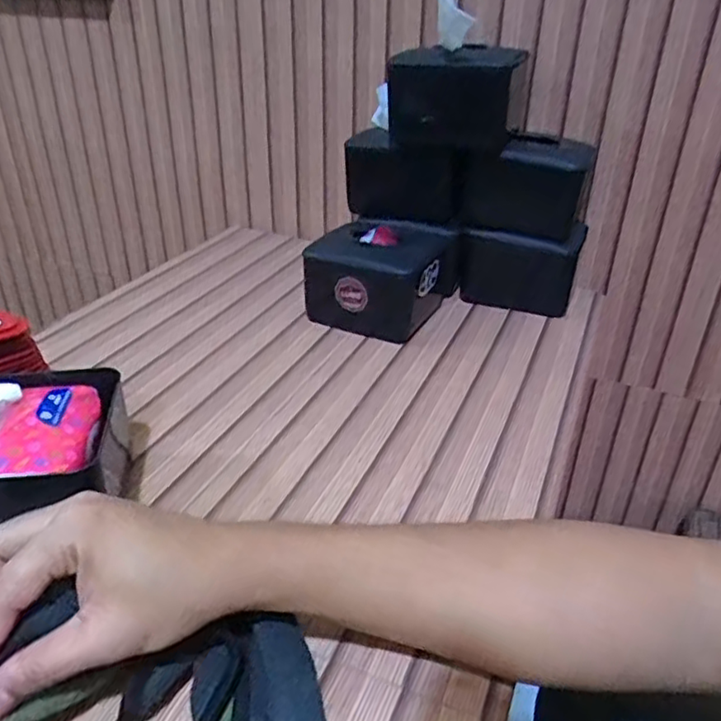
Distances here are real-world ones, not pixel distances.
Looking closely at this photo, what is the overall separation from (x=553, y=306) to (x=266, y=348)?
1.070 ft

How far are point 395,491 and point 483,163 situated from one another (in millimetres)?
395

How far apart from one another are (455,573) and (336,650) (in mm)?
90

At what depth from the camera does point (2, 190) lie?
1.158 meters

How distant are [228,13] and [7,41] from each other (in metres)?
0.417

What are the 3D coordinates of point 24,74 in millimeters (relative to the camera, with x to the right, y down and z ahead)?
(-537, -456, 1018)

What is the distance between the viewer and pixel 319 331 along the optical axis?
0.689 meters

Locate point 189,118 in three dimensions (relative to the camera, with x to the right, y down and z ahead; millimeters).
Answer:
(-251, -355, 936)

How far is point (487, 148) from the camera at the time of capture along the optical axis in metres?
0.669

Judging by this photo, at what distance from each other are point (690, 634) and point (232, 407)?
1.265 feet

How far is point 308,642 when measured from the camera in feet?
1.199

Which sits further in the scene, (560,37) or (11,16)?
(11,16)

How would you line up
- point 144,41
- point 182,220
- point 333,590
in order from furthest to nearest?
1. point 182,220
2. point 144,41
3. point 333,590

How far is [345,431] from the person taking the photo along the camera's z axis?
1.792 ft

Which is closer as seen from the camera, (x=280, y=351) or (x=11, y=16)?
(x=280, y=351)

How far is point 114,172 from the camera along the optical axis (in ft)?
3.379

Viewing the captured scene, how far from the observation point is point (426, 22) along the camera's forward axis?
28.87 inches

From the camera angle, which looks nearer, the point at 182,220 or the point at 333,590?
the point at 333,590

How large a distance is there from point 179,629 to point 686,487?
30.03 inches

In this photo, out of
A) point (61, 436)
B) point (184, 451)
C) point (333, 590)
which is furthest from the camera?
point (184, 451)

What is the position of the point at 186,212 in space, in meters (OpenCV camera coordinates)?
(-0.275, -0.233, 1.004)

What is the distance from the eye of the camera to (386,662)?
0.353m

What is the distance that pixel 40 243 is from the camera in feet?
3.890
